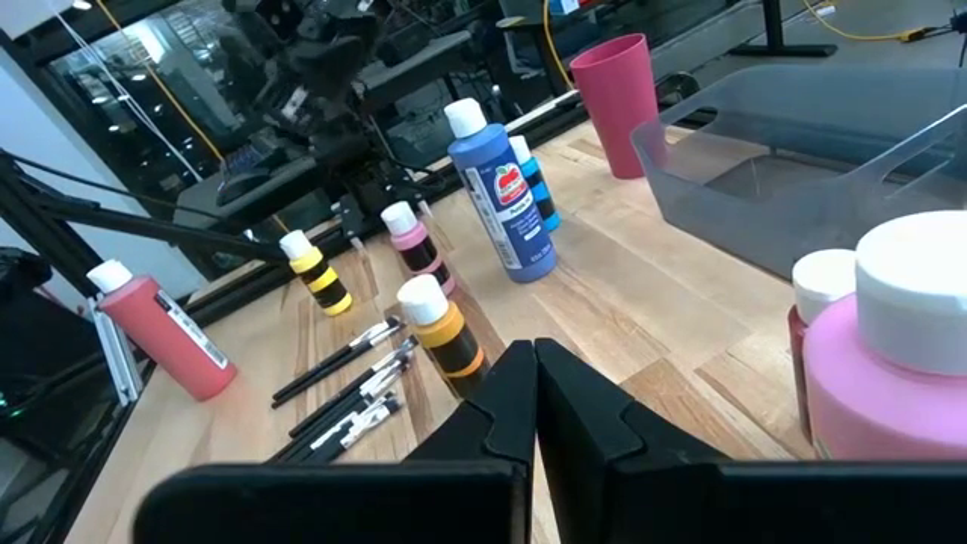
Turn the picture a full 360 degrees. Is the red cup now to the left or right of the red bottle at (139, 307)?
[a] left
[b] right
b
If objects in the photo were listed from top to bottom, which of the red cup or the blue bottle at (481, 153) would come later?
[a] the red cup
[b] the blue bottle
b
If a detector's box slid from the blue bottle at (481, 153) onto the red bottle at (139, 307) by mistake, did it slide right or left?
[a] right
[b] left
b
